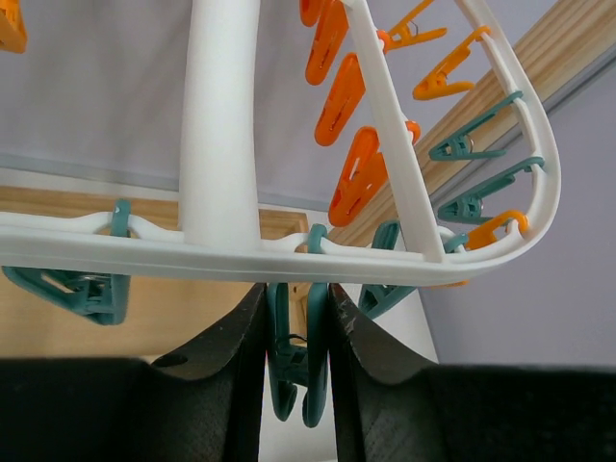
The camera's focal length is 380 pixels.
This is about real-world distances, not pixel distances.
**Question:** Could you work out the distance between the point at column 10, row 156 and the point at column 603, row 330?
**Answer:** around 86.9 cm

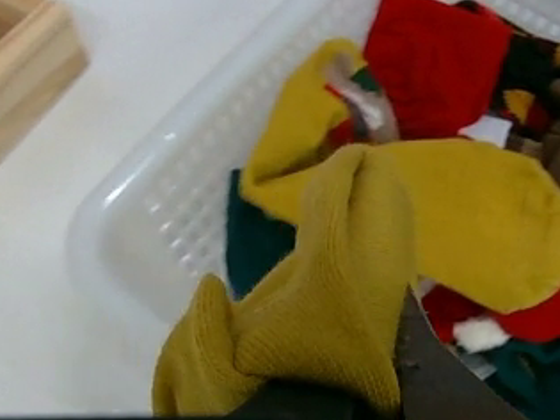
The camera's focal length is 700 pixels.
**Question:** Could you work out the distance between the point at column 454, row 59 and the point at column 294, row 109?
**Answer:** around 11.7 cm

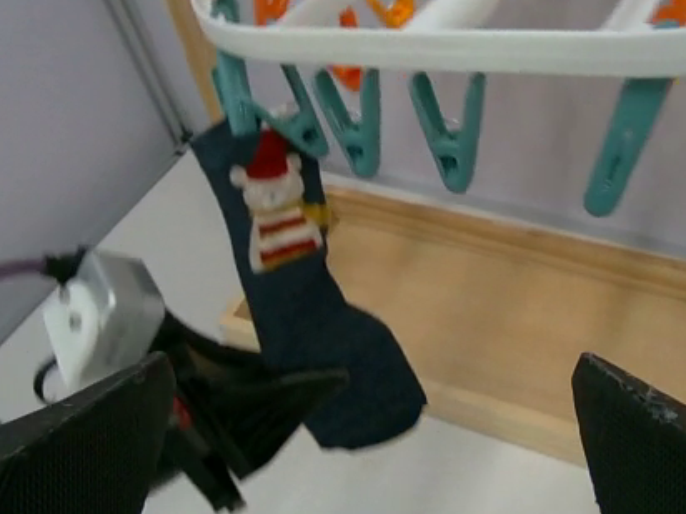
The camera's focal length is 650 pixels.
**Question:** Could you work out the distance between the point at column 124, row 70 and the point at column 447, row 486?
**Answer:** around 74.8 cm

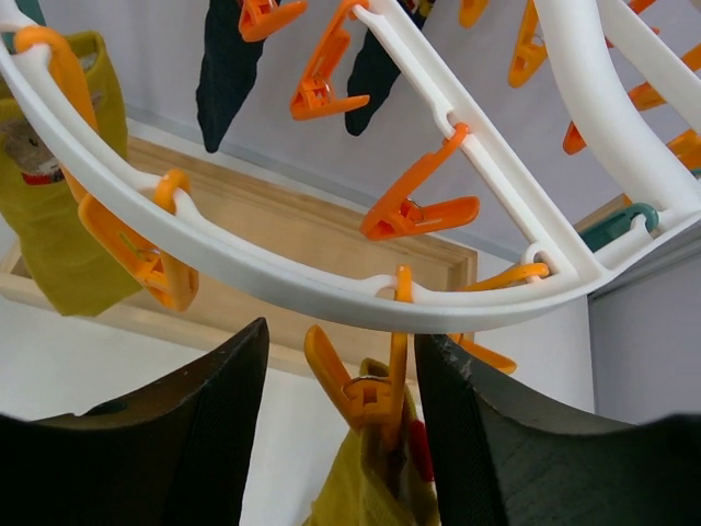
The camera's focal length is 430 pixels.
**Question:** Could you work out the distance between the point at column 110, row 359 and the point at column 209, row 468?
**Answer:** around 48.2 cm

